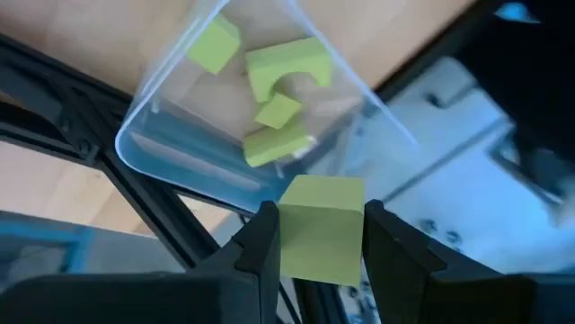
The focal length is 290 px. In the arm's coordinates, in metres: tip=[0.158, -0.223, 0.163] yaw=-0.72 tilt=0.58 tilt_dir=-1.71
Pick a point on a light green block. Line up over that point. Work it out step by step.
Light green block: at (321, 229)
Spot straight below the gripper: (316, 216)
Offset right in the picture ≈ -0.005 m
Offset up in the picture ≈ 0.013 m (as if seen from straight overhead; perspective puts the point's pixel below the landing spot)
Picture right, in the arm's axes = (cos(yaw), sin(yaw)) = (cos(-0.72), sin(-0.72)) = (0.752, -0.659)
Picture up, in the arm's axes = (-sin(yaw), cos(yaw)) = (0.659, 0.752)
Move = offset right × picture right + offset up × picture up = -0.005 × (0.752, -0.659) + 0.013 × (0.659, 0.752) = (0.005, 0.013) m
Goal = tip + move = (0.158, -0.223) + (0.005, 0.013) = (0.163, -0.210) m
Length of the move = √(0.005² + 0.013²) = 0.014 m
Lined up to begin with (within 0.02 m)? 0.014 < 0.02, so yes
